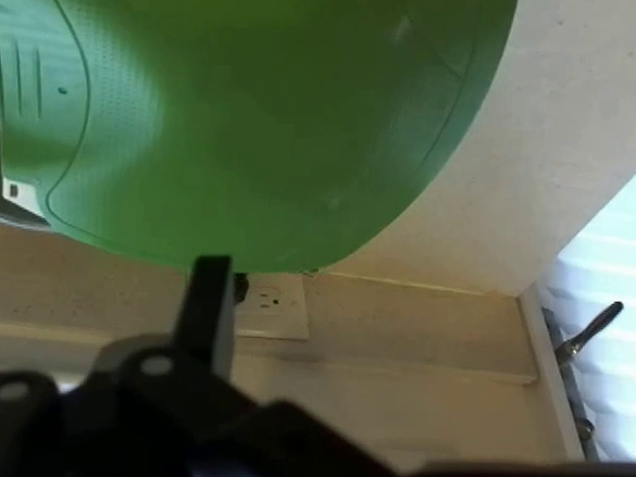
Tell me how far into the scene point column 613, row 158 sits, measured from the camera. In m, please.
About 0.731 metres
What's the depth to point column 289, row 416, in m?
About 0.097 metres
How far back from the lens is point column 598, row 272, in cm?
About 103.6 centimetres
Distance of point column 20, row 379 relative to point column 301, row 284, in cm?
About 71.2 centimetres
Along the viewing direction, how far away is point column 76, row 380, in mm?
About 696 millimetres
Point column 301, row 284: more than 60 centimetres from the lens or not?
Yes
